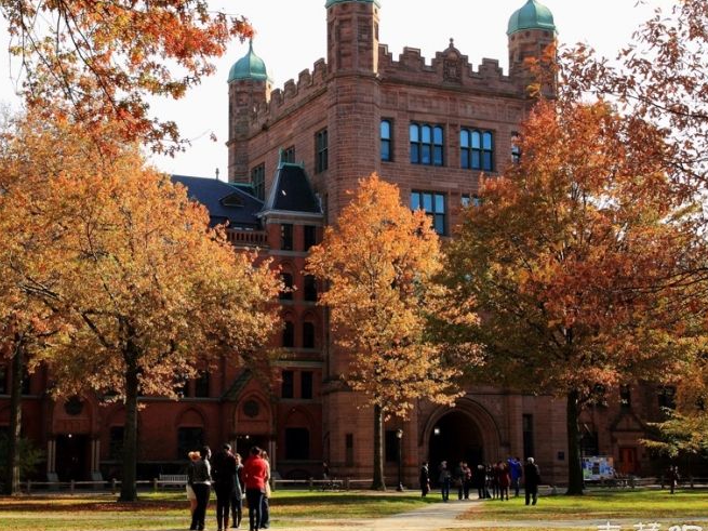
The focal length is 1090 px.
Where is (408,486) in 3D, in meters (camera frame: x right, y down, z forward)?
(2.72, 11.12, 55.54)

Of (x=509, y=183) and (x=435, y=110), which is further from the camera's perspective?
(x=435, y=110)

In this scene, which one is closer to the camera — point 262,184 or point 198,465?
point 198,465

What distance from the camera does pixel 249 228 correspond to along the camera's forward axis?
6130 centimetres

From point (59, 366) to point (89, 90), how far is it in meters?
25.9

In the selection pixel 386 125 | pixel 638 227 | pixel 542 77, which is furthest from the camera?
pixel 386 125

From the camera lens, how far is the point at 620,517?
26904 mm

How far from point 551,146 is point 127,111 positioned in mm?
24193

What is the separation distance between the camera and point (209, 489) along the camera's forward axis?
21.7 meters

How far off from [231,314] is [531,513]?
1184cm

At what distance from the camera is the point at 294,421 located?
59483mm

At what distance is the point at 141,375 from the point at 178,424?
20.9 metres

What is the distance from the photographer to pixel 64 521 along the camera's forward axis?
2486cm

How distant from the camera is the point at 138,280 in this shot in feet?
110

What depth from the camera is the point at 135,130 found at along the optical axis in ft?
48.5

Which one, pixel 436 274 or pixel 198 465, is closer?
pixel 198 465

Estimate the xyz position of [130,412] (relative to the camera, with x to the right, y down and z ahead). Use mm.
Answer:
(-7402, 4864, 36038)

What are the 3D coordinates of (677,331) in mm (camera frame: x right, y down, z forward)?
(5752, 1171, 19723)

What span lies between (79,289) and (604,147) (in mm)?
18401

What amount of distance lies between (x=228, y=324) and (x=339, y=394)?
21.8 m

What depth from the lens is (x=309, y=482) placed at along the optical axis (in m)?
52.9

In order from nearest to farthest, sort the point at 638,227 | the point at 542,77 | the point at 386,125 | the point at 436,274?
the point at 542,77 → the point at 638,227 → the point at 436,274 → the point at 386,125

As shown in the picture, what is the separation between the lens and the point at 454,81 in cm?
6208
